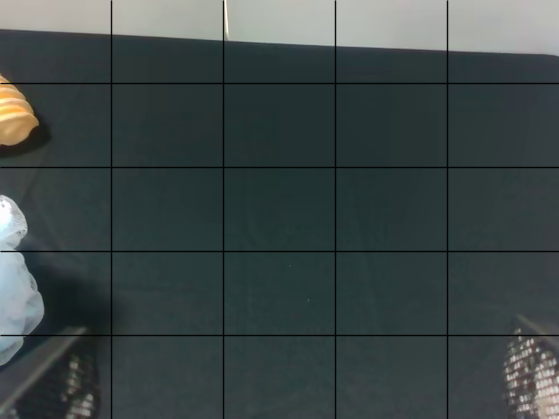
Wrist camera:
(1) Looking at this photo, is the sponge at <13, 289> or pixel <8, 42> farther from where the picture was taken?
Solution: pixel <8, 42>
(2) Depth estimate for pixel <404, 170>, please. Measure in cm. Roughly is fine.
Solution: 51 cm
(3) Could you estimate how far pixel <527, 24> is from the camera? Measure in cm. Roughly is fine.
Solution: 61 cm
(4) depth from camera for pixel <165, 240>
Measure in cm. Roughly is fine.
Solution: 44 cm
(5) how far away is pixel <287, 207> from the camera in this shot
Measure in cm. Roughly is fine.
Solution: 47 cm
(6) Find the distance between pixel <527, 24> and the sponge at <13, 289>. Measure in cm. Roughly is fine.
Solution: 59 cm
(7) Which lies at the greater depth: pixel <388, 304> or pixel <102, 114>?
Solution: pixel <102, 114>
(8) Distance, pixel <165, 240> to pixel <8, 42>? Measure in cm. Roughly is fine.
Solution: 33 cm
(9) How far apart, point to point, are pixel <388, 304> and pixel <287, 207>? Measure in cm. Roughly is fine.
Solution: 12 cm
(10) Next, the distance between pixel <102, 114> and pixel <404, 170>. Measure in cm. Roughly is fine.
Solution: 30 cm
